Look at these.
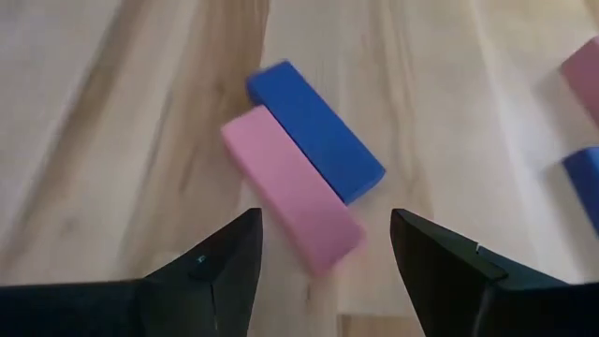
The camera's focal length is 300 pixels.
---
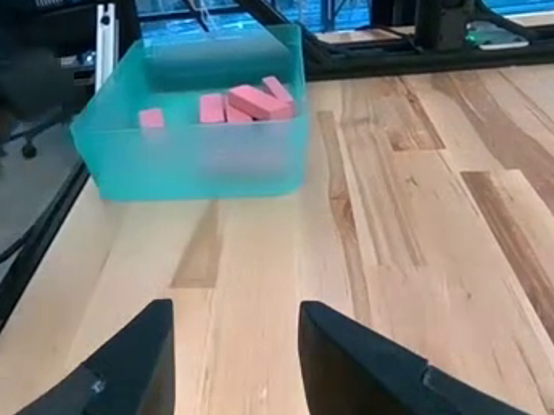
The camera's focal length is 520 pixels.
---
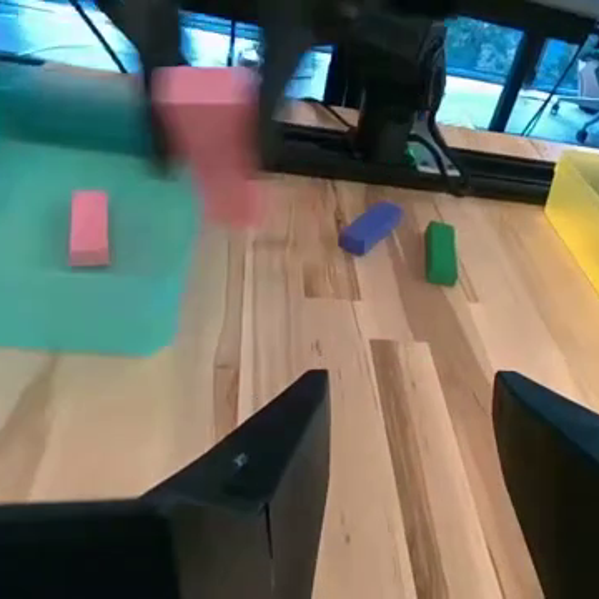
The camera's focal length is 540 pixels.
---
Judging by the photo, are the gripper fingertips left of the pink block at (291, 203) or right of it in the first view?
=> Right.
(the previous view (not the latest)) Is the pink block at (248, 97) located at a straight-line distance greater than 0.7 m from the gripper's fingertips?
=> Nope.
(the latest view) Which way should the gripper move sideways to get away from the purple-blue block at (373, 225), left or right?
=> Right.
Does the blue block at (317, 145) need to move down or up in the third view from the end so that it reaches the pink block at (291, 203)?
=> Down.
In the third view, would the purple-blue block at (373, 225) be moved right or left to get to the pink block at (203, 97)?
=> Left.
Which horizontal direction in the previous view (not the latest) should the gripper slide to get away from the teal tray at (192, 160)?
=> Right.
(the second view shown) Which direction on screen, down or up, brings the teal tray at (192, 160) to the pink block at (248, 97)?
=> Up.
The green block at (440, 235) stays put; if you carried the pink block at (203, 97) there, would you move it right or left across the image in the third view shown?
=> Right.
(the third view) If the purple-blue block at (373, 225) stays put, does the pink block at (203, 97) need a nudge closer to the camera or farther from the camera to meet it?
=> Farther.
